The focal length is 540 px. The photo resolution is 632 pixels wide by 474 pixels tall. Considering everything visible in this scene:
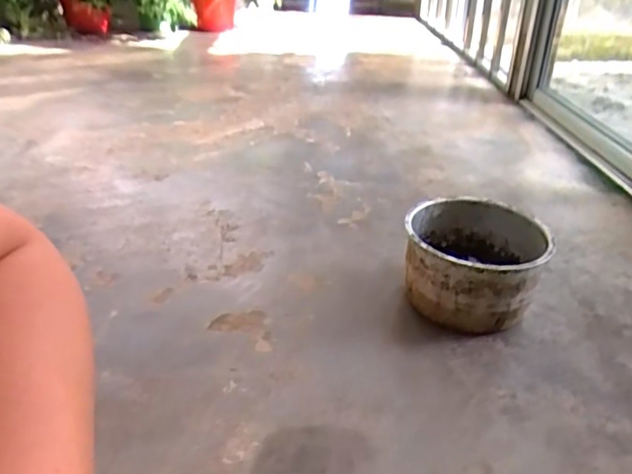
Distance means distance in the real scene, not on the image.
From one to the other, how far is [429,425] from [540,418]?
145 mm

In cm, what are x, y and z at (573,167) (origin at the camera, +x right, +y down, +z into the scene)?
(64.5, -17.4, 136.0)

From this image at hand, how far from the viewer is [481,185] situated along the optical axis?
1.281m

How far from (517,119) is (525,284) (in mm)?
1074

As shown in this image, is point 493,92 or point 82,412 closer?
point 82,412

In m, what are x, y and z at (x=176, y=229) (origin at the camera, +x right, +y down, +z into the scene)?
(-0.274, -0.014, 1.066)

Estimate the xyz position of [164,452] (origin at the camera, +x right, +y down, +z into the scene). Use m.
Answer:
(-0.176, 0.250, 0.630)

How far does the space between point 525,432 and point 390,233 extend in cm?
44.5

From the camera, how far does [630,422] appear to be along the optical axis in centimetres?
67.0

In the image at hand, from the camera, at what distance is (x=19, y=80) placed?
1.921 metres

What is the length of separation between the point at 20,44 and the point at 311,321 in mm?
2199

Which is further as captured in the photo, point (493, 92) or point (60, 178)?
point (493, 92)

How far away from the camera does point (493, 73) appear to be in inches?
78.21

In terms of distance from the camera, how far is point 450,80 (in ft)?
7.093

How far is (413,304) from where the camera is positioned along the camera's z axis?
0.827 m

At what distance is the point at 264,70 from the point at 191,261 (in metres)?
1.365

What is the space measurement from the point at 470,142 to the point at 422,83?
2.509 feet

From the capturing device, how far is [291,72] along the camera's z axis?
6.906ft

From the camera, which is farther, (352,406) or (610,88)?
(610,88)

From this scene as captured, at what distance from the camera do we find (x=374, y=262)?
0.941m

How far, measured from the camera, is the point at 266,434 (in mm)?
650

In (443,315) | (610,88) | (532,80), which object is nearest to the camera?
(443,315)

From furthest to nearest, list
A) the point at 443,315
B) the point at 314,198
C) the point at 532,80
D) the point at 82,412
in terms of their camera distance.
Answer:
the point at 532,80
the point at 314,198
the point at 443,315
the point at 82,412
